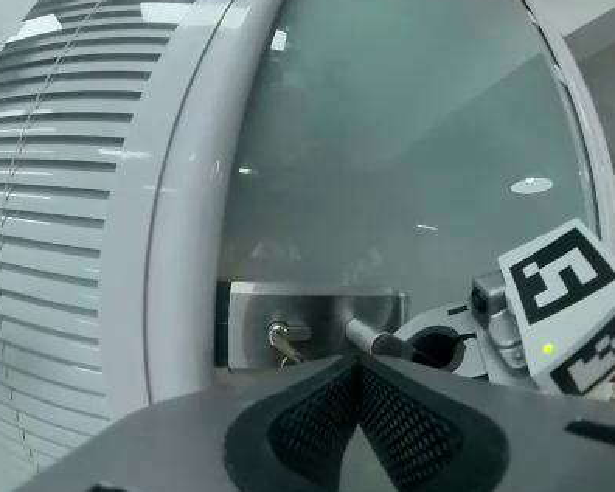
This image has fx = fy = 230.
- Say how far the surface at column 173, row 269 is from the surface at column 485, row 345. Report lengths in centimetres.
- 23.1 centimetres
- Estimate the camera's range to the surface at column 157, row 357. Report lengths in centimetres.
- 12.6 centimetres
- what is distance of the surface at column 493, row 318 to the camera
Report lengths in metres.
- 0.147 metres
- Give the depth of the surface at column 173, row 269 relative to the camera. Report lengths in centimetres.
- 13.6 centimetres
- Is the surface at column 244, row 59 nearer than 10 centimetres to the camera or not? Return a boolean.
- false
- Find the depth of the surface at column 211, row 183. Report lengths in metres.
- 0.154 metres
